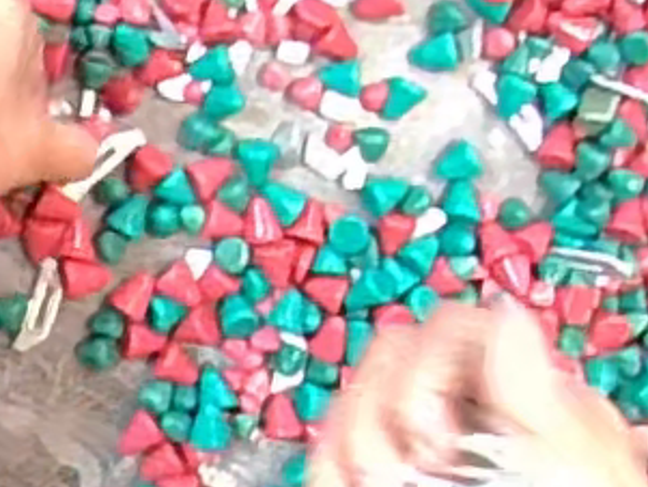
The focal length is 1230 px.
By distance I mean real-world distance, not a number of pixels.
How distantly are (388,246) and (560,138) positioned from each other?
7.8 centimetres

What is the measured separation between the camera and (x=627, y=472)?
29.6cm

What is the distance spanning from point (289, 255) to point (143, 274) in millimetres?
54

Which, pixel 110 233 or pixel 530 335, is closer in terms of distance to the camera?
pixel 530 335

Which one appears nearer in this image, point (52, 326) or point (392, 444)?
point (392, 444)

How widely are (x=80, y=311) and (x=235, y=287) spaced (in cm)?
5.7

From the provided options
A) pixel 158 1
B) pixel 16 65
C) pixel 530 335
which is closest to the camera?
pixel 530 335

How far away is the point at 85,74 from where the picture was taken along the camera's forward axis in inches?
16.96

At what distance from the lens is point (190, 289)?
44.4 centimetres

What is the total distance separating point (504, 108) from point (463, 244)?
0.177 ft

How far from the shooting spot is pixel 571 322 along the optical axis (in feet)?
1.533

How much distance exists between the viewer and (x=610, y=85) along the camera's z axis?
0.458 metres

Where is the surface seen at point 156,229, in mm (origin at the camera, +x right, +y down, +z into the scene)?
(-60, -5, 439)

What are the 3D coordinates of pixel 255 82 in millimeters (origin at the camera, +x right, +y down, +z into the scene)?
(-25, -58, 448)

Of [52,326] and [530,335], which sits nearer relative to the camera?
[530,335]

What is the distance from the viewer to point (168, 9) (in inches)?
16.83

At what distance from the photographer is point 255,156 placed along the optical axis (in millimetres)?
443

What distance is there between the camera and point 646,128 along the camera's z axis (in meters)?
0.470

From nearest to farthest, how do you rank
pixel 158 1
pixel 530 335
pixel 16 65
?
pixel 530 335
pixel 16 65
pixel 158 1

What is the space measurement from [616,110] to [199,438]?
0.637 ft

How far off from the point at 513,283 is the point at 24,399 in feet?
0.605

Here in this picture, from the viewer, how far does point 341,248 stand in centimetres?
45.2

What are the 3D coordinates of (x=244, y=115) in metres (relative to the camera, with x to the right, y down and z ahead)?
(-0.029, -0.047, 0.450)
